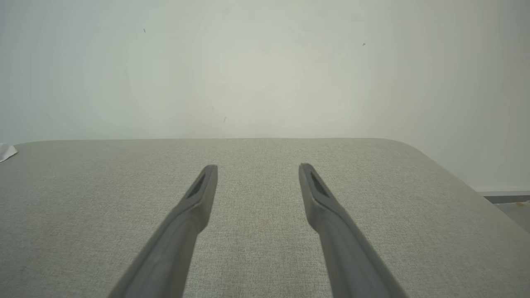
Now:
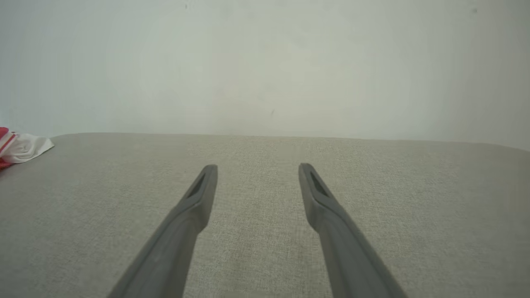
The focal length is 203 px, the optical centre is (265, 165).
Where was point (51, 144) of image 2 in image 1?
[15, 150]
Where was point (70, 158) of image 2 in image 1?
[40, 160]
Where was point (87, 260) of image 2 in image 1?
[77, 221]
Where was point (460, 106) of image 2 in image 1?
[362, 112]
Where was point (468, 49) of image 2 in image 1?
[362, 71]
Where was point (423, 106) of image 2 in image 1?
[337, 113]
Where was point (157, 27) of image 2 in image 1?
[118, 46]
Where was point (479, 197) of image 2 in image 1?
[349, 167]
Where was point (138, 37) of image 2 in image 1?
[98, 54]
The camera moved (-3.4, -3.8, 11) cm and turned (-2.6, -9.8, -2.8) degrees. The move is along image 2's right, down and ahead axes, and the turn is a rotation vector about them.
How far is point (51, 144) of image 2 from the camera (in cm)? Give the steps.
Match in image 1: (15, 150)
Lens distortion: too large to triangulate
Estimated depth ≈ 42.3 cm
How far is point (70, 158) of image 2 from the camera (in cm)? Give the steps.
Match in image 1: (40, 160)
Lens distortion: too large to triangulate
Estimated depth ≈ 34.8 cm
